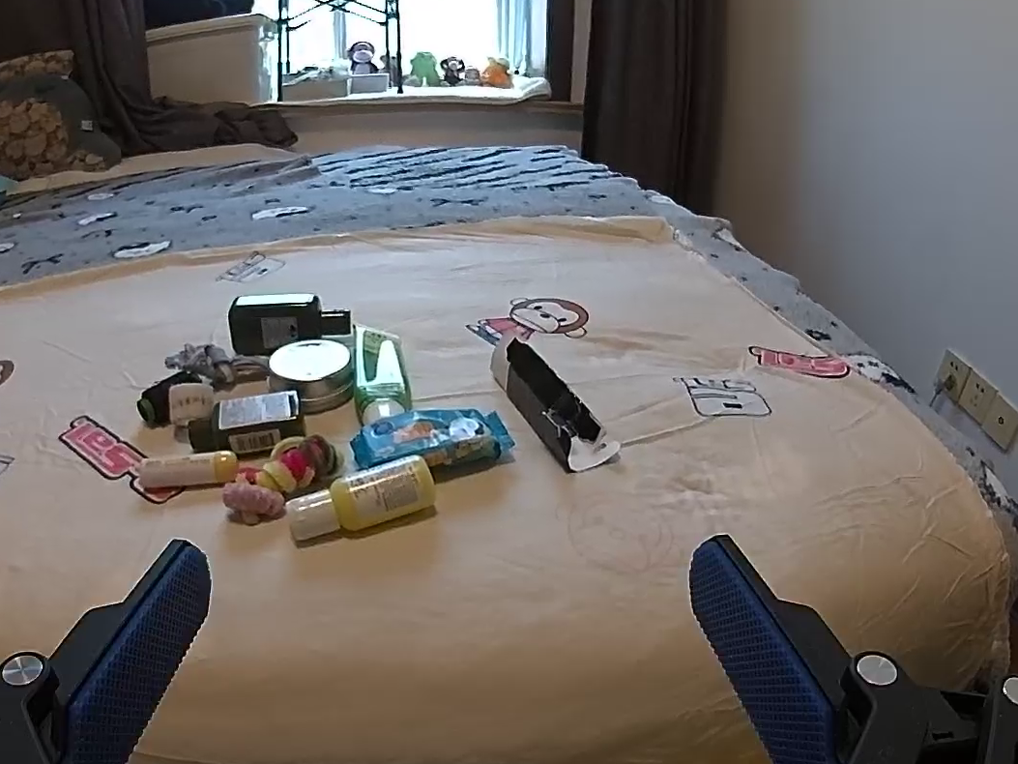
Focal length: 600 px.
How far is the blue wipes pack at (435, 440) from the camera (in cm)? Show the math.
True size ≈ 10.2 cm
Edge pixels: (350, 440), (513, 440)
Size in the image = 513 - 350 = 163 px
Distance = focal length × true size / size in the image = 600 × 10.2 / 163 = 37.5 cm
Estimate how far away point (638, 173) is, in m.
1.729
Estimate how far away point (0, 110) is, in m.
1.292
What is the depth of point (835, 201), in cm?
127.9
